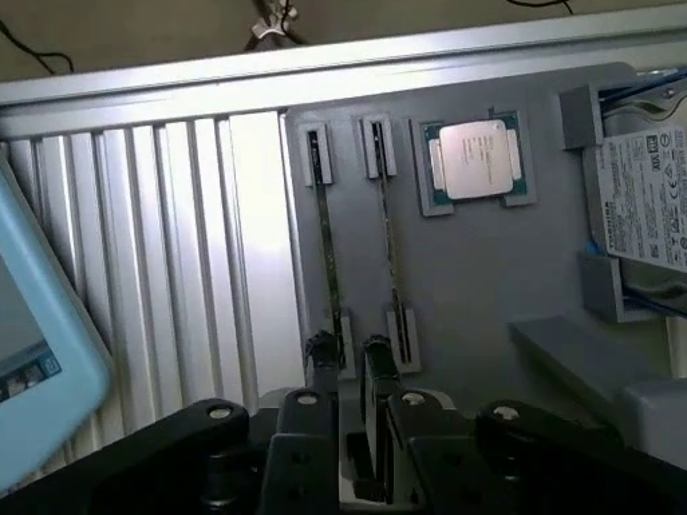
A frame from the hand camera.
To grasp the square silver processor chip, the gripper must open about 2 inches.
